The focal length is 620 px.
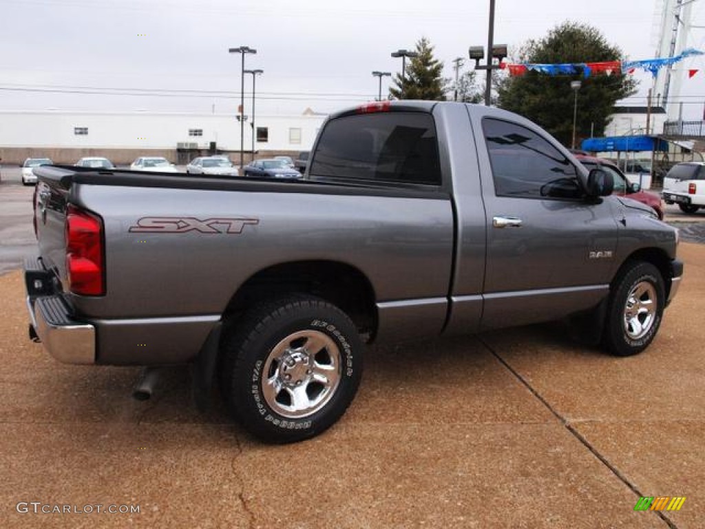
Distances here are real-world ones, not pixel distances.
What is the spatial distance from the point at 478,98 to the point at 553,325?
2136 inches

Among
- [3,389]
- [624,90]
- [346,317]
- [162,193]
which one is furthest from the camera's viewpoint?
[624,90]

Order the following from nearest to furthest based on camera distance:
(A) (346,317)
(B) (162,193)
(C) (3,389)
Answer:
(B) (162,193)
(A) (346,317)
(C) (3,389)

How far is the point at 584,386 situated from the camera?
4.26 metres

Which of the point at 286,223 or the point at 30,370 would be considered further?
the point at 30,370

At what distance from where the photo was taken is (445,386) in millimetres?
4234

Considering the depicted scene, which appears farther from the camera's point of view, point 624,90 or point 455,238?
point 624,90

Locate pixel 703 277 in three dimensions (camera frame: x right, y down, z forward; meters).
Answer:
(4.86, 0.19, 8.63)

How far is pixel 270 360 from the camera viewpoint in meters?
3.17

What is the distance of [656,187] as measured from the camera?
1436 inches

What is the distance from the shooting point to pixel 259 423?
10.4 ft

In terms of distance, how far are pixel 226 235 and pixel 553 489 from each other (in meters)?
1.96

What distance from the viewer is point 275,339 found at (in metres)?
3.14

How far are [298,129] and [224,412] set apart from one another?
6849cm

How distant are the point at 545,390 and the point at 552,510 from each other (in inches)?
57.9

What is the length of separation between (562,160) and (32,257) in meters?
3.59

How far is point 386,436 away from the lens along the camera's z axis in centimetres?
347

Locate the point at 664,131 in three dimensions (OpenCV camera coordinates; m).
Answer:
(26.39, -11.20, 52.72)

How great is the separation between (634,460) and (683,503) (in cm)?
39

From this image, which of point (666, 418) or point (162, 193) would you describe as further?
point (666, 418)

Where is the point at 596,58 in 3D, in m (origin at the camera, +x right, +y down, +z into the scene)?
(17.54, -14.82, 44.81)

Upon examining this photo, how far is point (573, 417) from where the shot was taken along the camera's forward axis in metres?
3.75

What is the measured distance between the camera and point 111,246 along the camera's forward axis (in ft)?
8.87
